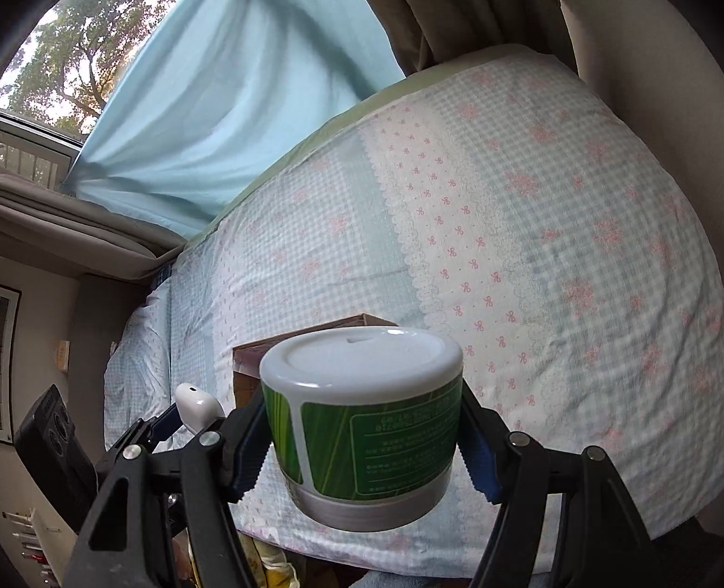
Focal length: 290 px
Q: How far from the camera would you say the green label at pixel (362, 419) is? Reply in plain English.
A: 62 mm or so.
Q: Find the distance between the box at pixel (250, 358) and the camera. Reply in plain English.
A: About 546 mm.
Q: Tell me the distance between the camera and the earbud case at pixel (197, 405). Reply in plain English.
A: 161 mm, roughly.
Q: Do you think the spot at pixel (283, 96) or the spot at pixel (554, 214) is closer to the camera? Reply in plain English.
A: That's the spot at pixel (554, 214).
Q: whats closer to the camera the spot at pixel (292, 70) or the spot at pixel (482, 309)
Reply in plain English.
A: That would be the spot at pixel (482, 309).
